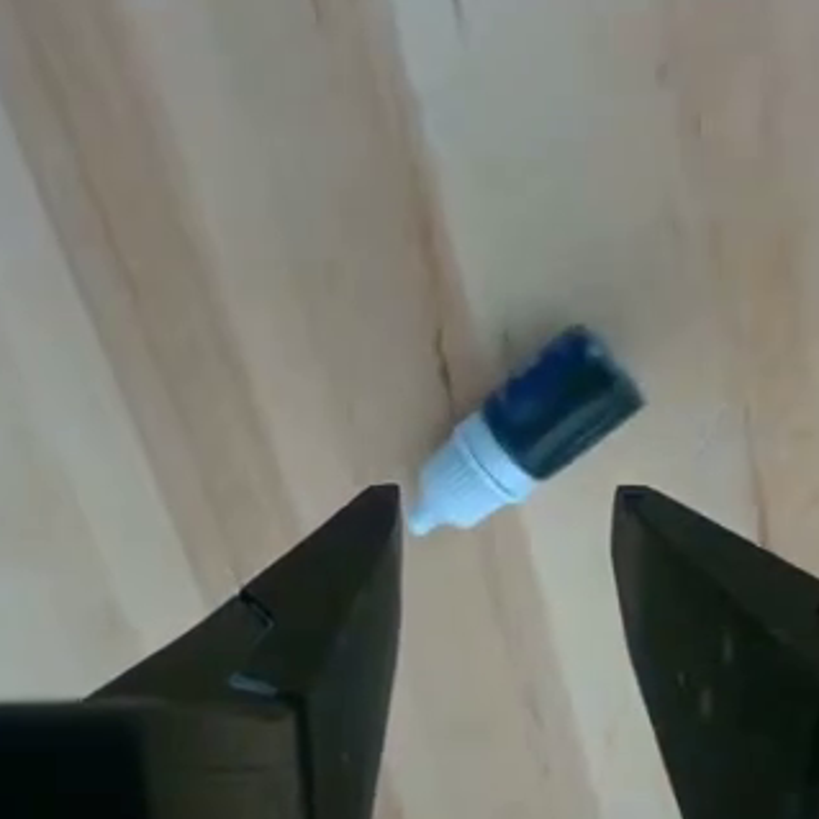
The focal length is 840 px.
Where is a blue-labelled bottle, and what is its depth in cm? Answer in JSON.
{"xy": [566, 401], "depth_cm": 14.7}
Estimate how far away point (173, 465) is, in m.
0.17
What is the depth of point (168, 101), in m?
0.15
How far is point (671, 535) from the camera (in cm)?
9.3
